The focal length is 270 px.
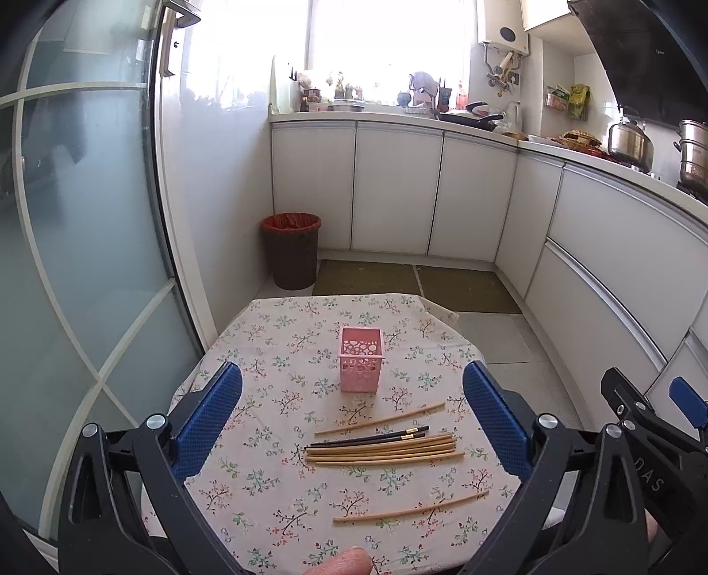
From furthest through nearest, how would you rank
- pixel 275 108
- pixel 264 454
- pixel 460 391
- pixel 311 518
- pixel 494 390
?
pixel 275 108 → pixel 460 391 → pixel 264 454 → pixel 311 518 → pixel 494 390

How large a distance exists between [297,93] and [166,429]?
5.852ft

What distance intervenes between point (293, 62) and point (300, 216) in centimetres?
98.8

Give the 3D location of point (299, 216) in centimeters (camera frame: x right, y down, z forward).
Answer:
(-26.3, -34.7, 125.5)

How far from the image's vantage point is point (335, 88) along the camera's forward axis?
4.635 feet

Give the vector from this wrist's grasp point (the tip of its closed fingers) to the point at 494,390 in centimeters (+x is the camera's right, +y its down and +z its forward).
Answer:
(5.3, 0.3, -4.2)

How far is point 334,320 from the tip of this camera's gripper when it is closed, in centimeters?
52.4

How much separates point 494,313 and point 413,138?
88.2 centimetres

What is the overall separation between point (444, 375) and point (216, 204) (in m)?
0.80

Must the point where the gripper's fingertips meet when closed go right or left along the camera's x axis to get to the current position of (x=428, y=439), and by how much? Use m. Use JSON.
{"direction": "right", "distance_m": 0.122}

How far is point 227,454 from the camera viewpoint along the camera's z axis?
34.5 cm

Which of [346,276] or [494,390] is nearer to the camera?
[494,390]

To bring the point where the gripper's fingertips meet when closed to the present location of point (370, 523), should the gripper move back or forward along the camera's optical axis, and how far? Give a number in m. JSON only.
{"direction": "forward", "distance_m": 0.144}

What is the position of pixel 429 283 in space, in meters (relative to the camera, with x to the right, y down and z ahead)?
(0.377, -0.030, 1.333)

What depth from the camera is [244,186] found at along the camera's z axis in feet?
3.06

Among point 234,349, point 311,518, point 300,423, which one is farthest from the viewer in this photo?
point 234,349

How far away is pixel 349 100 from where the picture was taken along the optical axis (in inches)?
55.51

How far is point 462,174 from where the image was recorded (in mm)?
1150

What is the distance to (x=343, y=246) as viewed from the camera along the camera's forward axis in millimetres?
1410

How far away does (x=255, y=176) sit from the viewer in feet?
3.38

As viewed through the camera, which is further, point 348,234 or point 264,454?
point 348,234

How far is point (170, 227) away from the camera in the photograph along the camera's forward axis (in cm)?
39.7

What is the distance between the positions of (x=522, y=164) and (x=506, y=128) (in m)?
0.38

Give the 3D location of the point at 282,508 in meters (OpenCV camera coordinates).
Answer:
(-0.101, 0.312, 0.284)

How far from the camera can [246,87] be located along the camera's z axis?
750 mm

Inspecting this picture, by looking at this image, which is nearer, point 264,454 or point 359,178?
point 264,454

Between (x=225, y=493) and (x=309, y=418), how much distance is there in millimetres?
201
